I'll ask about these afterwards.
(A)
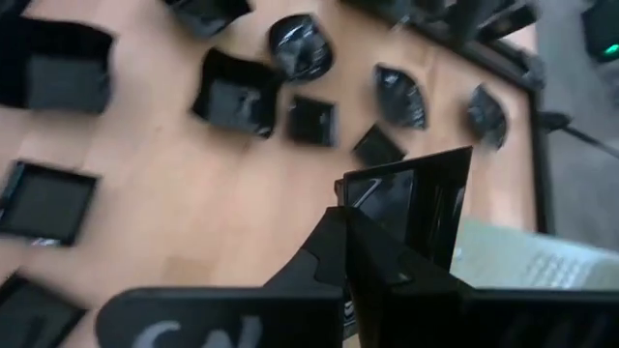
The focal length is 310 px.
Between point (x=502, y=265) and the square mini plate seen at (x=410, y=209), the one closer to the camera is the square mini plate seen at (x=410, y=209).
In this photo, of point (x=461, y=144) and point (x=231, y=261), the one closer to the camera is point (x=231, y=261).
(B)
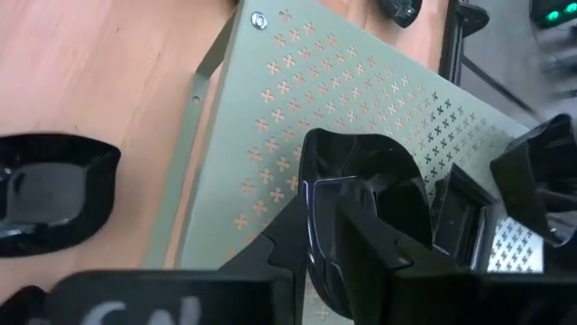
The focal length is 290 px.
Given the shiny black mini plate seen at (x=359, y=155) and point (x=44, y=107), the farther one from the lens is point (x=44, y=107).
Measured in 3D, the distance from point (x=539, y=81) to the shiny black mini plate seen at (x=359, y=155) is 125.8 in.
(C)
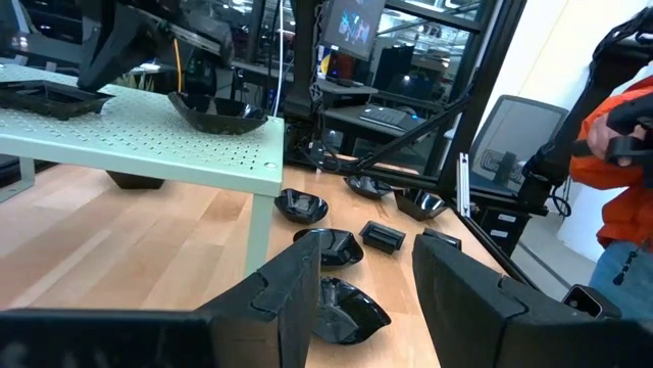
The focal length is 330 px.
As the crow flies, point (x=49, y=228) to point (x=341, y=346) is 13.3 in.
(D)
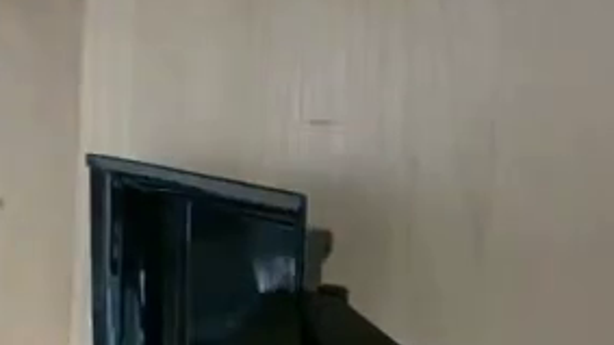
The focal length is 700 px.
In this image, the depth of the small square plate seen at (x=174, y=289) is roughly 5.4 in.
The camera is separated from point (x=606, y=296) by 5.4 in.
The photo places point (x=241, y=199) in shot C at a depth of 20.9 in.
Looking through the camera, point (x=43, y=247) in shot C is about 12.9 in away.
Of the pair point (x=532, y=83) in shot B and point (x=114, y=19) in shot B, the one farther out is point (x=532, y=83) in shot B.
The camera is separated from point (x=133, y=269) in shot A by 10.9 in.
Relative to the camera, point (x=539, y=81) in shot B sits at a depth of 97.1 in.
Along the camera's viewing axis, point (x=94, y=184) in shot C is 18.4 in out.
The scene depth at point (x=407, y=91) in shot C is 88.8 in.
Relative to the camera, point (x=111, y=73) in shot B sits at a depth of 9.9 in.
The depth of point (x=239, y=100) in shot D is 6.1 in.
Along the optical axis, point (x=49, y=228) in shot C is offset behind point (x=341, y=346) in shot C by 2.5 in.
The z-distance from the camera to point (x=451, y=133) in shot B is 8.7 in.
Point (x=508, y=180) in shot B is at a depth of 9.0 in.
